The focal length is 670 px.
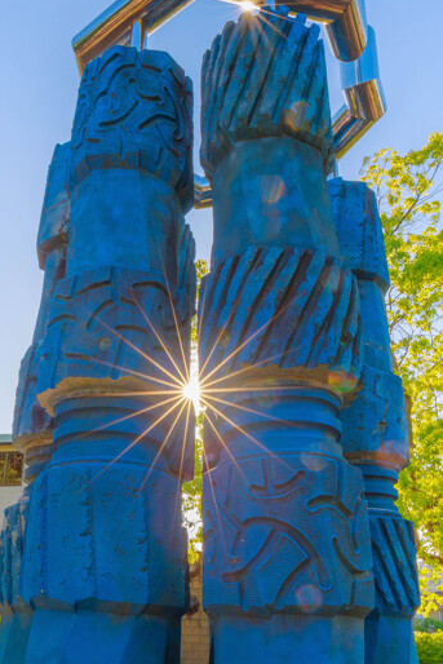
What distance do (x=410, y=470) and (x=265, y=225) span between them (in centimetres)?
799

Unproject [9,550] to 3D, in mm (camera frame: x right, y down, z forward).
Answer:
(-919, 946, 2765)

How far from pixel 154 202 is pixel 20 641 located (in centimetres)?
199

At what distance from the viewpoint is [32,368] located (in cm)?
294

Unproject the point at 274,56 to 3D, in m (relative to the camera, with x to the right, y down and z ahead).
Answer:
(0.21, -1.07, 2.83)

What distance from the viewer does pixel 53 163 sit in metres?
3.57

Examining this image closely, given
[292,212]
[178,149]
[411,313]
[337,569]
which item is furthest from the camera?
[411,313]

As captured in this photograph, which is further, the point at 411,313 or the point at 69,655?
the point at 411,313

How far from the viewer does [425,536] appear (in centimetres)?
1058

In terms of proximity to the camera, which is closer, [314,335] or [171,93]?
[314,335]

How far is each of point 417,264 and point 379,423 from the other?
7.70 m

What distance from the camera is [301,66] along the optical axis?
2.84m

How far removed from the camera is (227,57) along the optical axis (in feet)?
9.55

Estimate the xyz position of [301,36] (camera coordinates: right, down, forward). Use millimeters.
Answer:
(320, -1174, 2911)

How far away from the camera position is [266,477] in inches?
84.0

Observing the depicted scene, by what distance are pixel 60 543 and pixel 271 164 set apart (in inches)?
64.1

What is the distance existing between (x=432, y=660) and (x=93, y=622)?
7.86 metres

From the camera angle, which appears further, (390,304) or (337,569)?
(390,304)

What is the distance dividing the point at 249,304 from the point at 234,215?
477mm

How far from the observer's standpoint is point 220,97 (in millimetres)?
2875

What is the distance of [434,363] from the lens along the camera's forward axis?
11.1 meters

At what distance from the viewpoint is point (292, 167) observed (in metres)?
2.70

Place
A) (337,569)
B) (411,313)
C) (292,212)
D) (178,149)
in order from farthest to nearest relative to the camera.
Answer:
(411,313) → (178,149) → (292,212) → (337,569)
